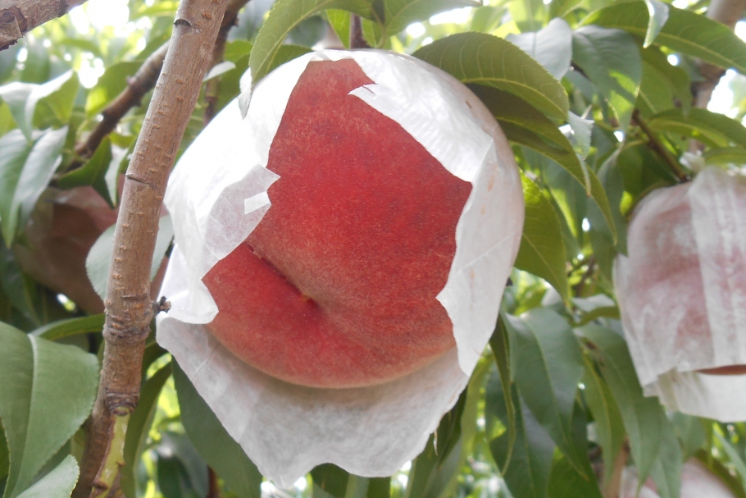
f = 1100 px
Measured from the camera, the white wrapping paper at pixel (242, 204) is 10.6in away.
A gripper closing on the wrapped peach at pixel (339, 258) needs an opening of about 3.4in.
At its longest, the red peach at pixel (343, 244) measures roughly 3.2in.
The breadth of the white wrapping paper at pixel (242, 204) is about 3.5in.
